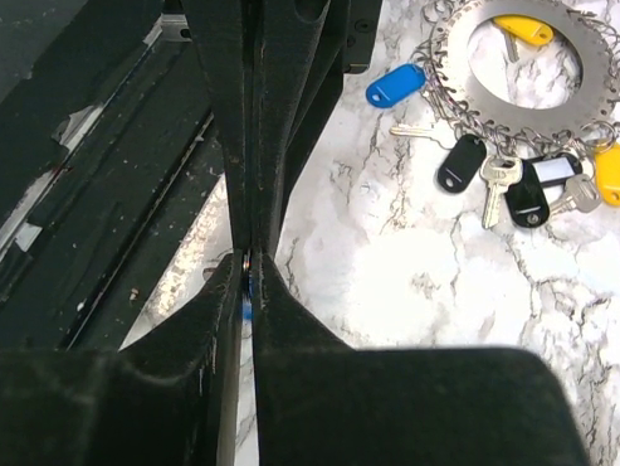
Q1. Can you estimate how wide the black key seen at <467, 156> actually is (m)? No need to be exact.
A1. 0.02 m

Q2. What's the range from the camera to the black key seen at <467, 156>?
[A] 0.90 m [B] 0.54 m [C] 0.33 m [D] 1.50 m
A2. [C]

